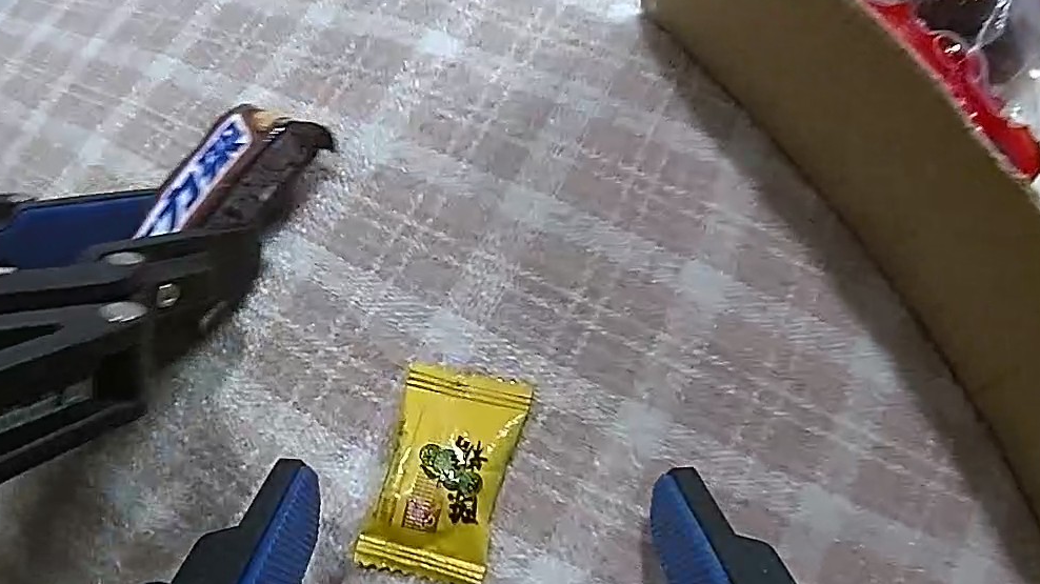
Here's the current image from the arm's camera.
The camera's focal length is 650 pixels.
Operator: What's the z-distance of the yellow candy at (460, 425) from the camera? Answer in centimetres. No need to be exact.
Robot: I'd estimate 14 cm.
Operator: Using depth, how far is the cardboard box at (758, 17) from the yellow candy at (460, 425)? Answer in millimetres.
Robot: ~117 mm
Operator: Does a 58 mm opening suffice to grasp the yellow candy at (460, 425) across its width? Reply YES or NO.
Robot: YES
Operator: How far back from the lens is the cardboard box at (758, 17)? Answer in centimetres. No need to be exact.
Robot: The camera is 13 cm from the cardboard box at (758, 17).
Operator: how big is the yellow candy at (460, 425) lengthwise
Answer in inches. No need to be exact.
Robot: My estimate is 2 in.
